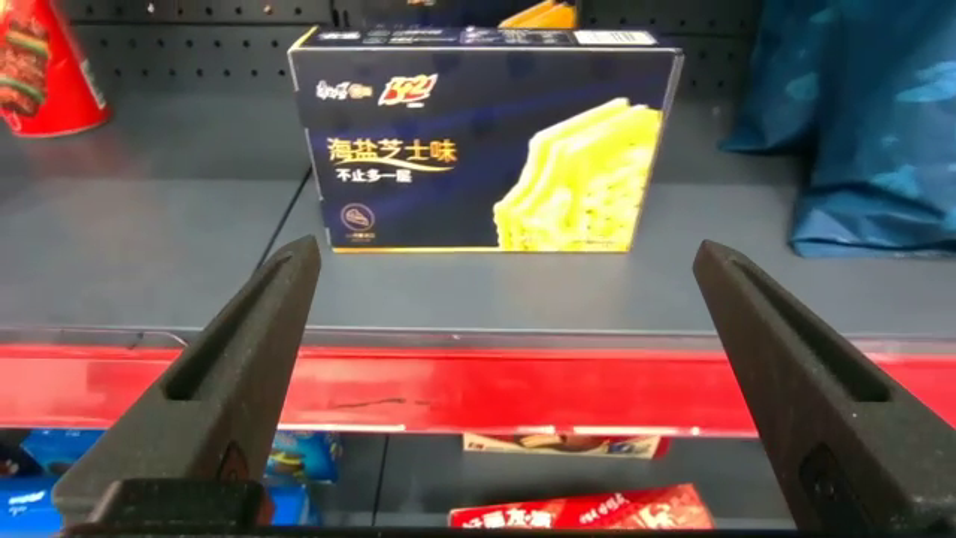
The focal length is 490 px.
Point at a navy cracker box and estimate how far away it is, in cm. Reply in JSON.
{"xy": [483, 127], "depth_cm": 22.4}
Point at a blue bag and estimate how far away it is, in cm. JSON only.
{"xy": [877, 201], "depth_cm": 25.7}
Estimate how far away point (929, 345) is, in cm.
21.9
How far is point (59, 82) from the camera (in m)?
0.360
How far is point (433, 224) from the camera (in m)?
0.258
